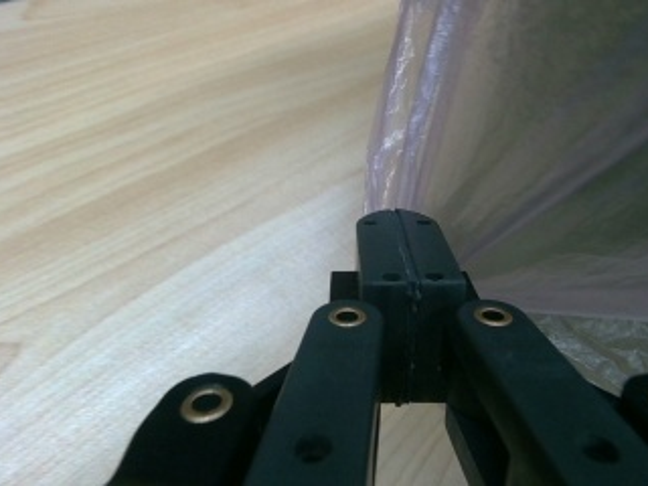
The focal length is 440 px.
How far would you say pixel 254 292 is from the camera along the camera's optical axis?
165 millimetres

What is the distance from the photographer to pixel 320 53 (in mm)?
246

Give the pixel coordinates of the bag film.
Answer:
[586,152]

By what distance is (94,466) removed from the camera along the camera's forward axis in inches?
5.20

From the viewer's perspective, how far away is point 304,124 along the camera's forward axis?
215mm

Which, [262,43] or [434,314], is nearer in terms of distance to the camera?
[434,314]

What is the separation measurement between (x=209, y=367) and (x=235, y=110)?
0.405ft

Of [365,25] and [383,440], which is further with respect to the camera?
[365,25]

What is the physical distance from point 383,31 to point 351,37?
0.02 m

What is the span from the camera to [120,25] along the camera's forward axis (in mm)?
239

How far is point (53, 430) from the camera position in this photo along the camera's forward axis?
13.6 centimetres

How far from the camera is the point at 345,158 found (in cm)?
20.5

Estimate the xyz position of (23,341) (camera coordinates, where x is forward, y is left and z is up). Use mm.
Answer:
(149, 97, -32)

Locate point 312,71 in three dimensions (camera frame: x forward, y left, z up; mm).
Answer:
(236, 6, 92)

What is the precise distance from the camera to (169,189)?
18.6cm

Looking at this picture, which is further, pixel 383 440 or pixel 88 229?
pixel 88 229

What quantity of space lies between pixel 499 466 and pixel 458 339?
0.066 feet
